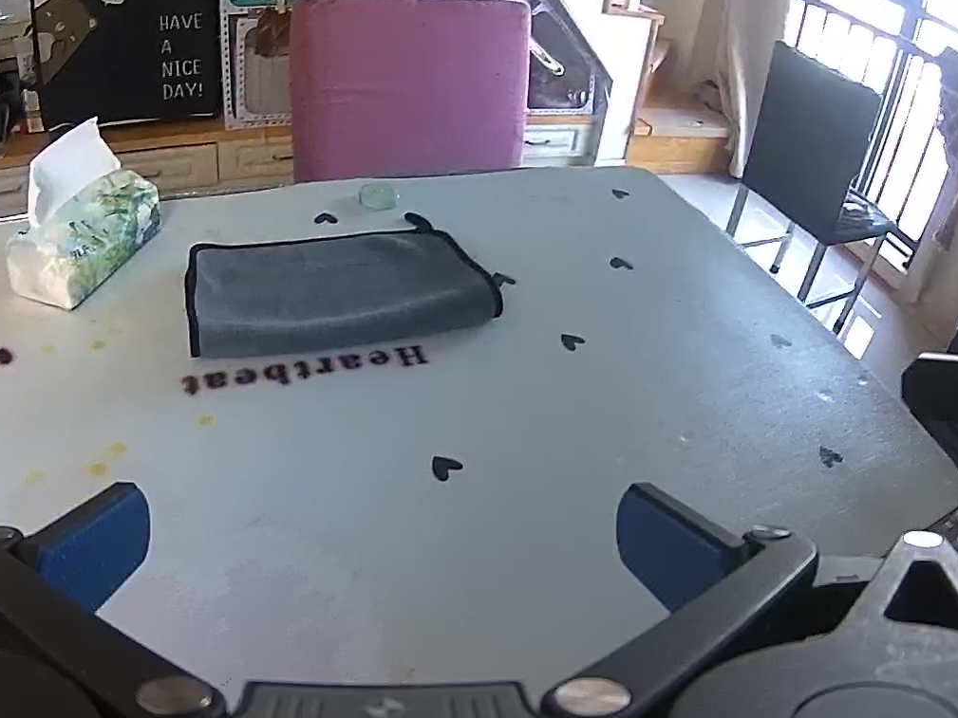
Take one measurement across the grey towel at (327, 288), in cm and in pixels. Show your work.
True size ≈ 29.5 cm
Edges: (187, 308), (480, 267)
Size in pixels = √((480 - 187)² + (308 - 267)²) = 296 px
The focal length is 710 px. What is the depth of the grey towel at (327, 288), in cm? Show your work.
Distance from the camera = focal length × true size / size in pixels = 710 × 29.5 / 296 = 70.8 cm
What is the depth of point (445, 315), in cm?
68.0
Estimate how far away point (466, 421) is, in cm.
59.1
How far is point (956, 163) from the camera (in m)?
1.451
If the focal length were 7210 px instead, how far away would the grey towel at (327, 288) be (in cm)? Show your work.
Distance from the camera = focal length × true size / size in pixels = 7210 × 29.5 / 296 = 718.6 cm
